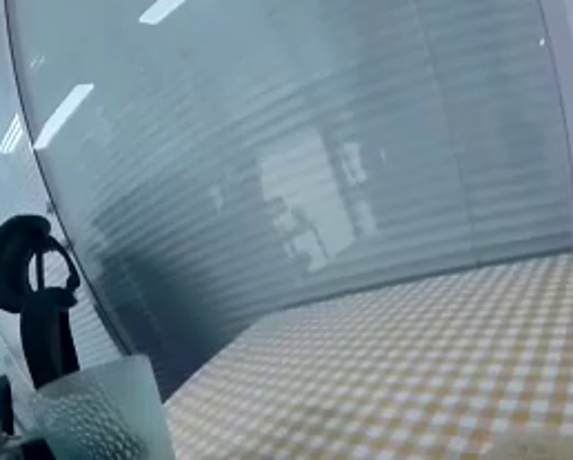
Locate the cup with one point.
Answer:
(98, 421)

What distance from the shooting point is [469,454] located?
134 millimetres

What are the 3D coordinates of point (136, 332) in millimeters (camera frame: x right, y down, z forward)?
(-409, 243, 911)

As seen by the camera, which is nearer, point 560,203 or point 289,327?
point 560,203

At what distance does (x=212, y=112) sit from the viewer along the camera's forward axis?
62.0cm

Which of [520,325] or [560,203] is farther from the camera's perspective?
[560,203]

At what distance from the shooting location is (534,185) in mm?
382

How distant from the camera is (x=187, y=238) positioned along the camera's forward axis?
72.2 cm

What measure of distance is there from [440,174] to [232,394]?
1.285 ft

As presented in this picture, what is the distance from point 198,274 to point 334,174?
36.0 centimetres

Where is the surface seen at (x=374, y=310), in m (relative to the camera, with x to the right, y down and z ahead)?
(0.110, 0.101, 0.422)

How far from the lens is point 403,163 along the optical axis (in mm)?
478

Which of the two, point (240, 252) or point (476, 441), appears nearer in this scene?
point (476, 441)

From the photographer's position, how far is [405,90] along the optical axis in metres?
0.46

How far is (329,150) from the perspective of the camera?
532mm

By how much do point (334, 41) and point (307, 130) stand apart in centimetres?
13.2

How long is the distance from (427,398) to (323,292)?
0.40m

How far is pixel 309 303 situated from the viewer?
0.62 metres
